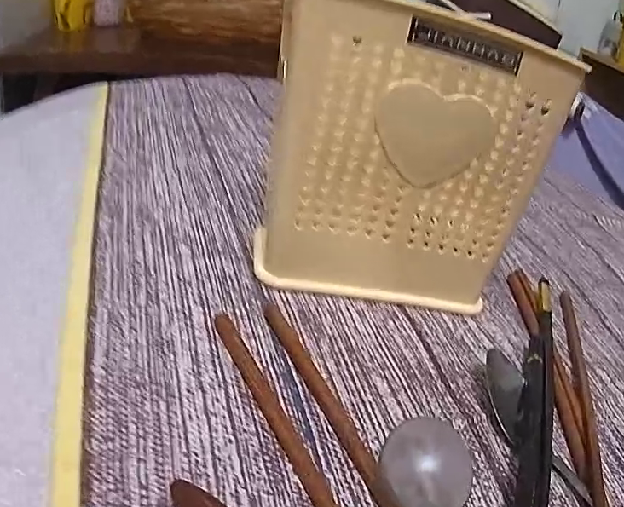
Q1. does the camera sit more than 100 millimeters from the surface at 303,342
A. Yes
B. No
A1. A. Yes

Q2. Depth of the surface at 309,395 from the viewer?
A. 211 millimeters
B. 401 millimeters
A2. A. 211 millimeters

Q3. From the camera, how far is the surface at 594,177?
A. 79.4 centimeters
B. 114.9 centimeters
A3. A. 79.4 centimeters

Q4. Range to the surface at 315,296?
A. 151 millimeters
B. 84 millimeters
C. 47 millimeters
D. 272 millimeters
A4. D. 272 millimeters

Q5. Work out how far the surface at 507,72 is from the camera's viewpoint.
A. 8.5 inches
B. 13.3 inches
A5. A. 8.5 inches

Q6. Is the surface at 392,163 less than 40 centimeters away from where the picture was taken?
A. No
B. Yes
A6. B. Yes

